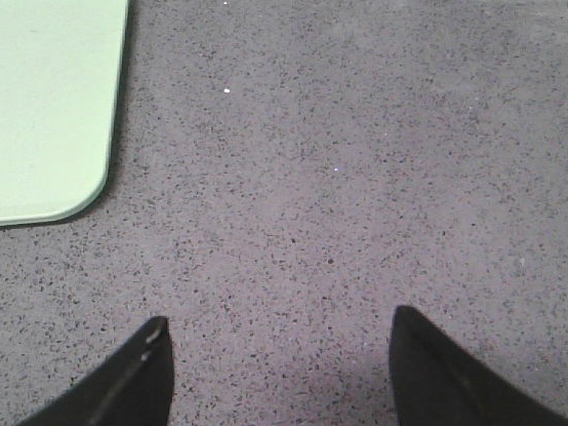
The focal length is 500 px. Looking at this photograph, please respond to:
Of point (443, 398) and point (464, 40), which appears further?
point (464, 40)

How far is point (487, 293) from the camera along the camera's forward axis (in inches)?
11.51

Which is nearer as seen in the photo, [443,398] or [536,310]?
[443,398]

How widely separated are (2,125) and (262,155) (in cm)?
19.4

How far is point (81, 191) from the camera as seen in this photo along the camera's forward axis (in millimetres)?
331

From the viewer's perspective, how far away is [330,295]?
294 mm

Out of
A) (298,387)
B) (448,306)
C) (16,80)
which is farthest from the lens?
(16,80)

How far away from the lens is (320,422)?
0.257 metres

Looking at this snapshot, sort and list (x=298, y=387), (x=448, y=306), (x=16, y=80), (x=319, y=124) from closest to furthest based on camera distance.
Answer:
(x=298, y=387)
(x=448, y=306)
(x=319, y=124)
(x=16, y=80)

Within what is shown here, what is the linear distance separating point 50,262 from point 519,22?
0.402 meters

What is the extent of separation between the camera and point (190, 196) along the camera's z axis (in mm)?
335

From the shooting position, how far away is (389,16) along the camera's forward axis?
43.2cm

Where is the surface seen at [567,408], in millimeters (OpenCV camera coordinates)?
(142, 98, 258)

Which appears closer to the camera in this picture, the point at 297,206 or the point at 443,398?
the point at 443,398

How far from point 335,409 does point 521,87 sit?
0.895 ft

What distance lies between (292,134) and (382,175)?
0.071 meters

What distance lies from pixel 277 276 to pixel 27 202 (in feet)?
0.568

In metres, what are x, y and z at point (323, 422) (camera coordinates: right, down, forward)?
(0.020, 0.105, 0.257)

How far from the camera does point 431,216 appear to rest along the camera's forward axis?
0.321 meters

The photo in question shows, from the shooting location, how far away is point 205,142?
0.361m

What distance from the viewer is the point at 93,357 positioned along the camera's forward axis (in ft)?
0.912

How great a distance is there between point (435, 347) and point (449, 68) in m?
0.345

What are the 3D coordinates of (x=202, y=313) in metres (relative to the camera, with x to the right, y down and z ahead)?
(-0.047, 0.058, 0.290)
